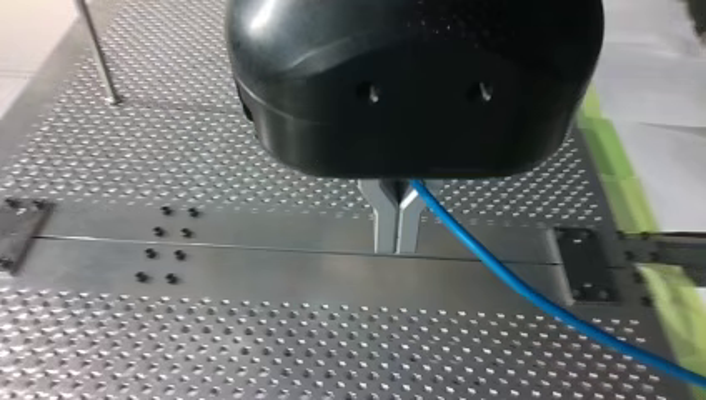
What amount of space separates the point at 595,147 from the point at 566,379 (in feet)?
1.164

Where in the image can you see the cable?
[500, 270]

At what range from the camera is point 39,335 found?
1.556 feet

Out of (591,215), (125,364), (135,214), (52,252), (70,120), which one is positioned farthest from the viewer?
(70,120)

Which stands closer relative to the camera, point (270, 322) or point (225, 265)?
point (270, 322)

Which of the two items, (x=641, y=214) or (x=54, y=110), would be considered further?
(x=54, y=110)

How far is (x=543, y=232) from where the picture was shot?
594 mm

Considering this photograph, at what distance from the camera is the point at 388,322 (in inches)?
19.93

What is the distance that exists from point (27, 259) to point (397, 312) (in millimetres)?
387

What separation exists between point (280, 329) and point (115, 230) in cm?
22.2

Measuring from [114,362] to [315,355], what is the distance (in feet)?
0.599

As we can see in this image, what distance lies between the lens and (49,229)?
0.553 metres

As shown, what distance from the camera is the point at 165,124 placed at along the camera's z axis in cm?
67.7

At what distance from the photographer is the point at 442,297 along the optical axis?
1.737 ft

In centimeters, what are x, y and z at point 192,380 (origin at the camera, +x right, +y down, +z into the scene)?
(-14.9, 14.8, 45.6)

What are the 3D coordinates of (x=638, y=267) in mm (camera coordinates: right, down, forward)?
(313, 58, 569)

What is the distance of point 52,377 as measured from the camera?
450mm

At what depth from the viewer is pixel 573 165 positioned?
2.199ft
